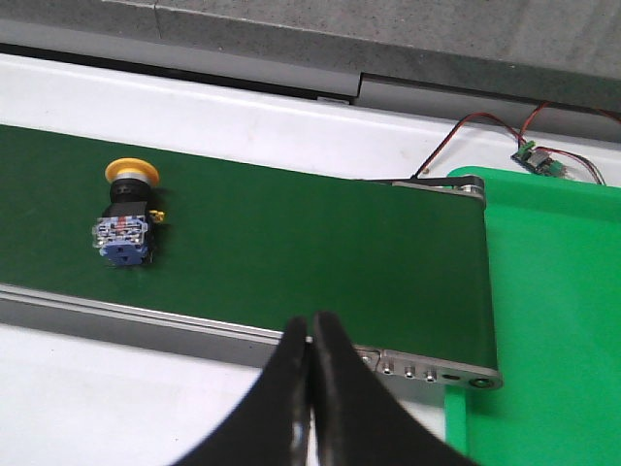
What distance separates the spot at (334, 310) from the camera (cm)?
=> Approximately 33.1 centimeters
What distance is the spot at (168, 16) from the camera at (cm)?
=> Approximately 50.5 centimeters
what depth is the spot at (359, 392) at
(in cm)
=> Approximately 7.8 centimeters
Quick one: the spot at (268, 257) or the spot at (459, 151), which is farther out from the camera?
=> The spot at (459, 151)
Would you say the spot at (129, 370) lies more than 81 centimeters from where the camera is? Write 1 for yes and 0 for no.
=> 0
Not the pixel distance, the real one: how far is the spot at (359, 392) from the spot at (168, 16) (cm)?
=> Approximately 51.5 centimeters
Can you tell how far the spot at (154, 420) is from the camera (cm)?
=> Approximately 34.2 centimeters
